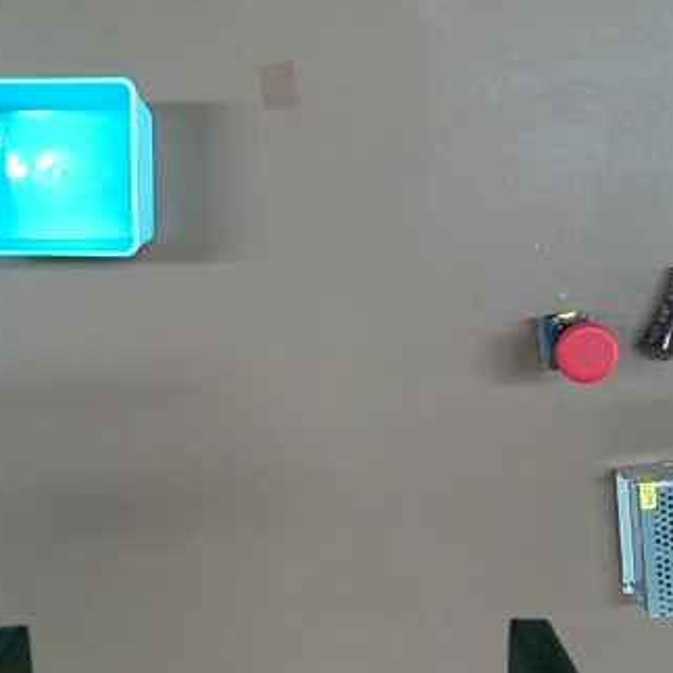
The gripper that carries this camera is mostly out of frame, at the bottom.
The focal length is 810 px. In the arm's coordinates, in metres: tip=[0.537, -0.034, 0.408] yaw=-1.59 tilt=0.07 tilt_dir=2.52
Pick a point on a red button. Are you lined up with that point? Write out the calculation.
Red button: pixel (590, 346)
Going straight down, the gripper lands at: (333, 340)
Gap right in the image ≈ 0.161 m
Gap up in the image ≈ 0.005 m
Image right, in the arm's axes = (cos(yaw), sin(yaw)) = (cos(-1.59), sin(-1.59)) = (-0.019, -1.000)
Image up, in the arm's axes = (-sin(yaw), cos(yaw)) = (1.000, -0.019)
Move = gap right · image right + gap up · image up = 0.161 · (-0.019, -1.000) + 0.005 · (1.000, -0.019) = (0.002, -0.161) m
Target = tip + move = (0.537, -0.034) + (0.002, -0.161) = (0.539, -0.195) m
Length of the move = √(0.002² + (-0.161)²) = 0.161 m
Lined up (within 0.02 m)? 0.161 ≥ 0.02, so no
